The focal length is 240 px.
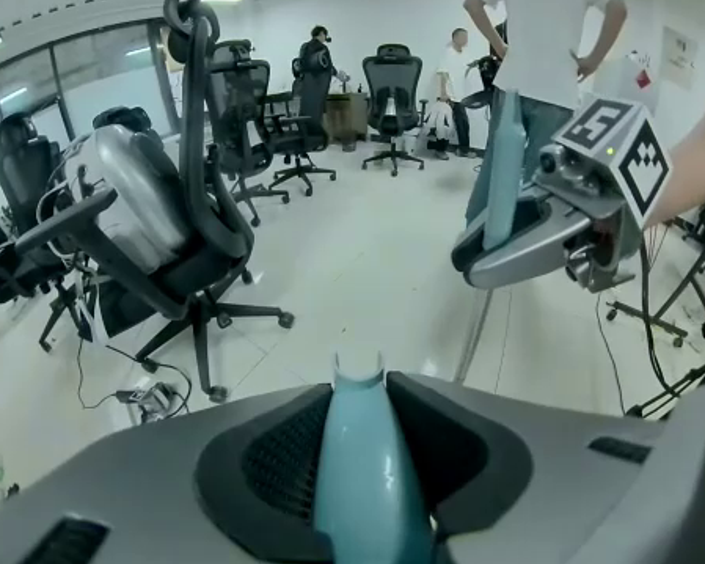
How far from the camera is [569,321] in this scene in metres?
0.88

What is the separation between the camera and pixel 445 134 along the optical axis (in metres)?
2.36

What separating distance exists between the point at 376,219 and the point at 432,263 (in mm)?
557

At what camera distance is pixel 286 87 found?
3188 mm

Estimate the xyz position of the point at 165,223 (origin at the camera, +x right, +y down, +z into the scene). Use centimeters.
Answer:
(-50.6, -14.8, 53.3)

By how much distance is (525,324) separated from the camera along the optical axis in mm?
904

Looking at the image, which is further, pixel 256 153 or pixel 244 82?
pixel 256 153

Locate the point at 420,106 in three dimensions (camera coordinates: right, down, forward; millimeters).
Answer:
(751, -1958, 2179)

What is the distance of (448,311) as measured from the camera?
0.99 meters

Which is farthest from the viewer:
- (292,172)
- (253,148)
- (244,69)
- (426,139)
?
(426,139)

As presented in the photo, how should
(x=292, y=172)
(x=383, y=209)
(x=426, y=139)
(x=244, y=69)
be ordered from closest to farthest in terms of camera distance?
1. (x=244, y=69)
2. (x=383, y=209)
3. (x=292, y=172)
4. (x=426, y=139)

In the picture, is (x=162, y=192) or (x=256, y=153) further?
(x=256, y=153)

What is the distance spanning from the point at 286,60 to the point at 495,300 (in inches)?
177.58

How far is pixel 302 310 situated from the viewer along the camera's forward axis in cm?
103.7

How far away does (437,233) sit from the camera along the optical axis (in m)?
1.43

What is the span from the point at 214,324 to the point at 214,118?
3.816 ft

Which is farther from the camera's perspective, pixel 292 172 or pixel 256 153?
pixel 292 172

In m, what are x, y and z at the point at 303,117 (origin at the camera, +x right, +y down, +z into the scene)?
(-0.371, -1.224, 1.510)

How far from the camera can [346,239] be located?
4.641ft

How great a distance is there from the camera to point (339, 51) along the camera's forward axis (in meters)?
2.50

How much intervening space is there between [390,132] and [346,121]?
1381 millimetres

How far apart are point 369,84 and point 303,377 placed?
2383 mm

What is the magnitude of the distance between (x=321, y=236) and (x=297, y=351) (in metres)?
0.78
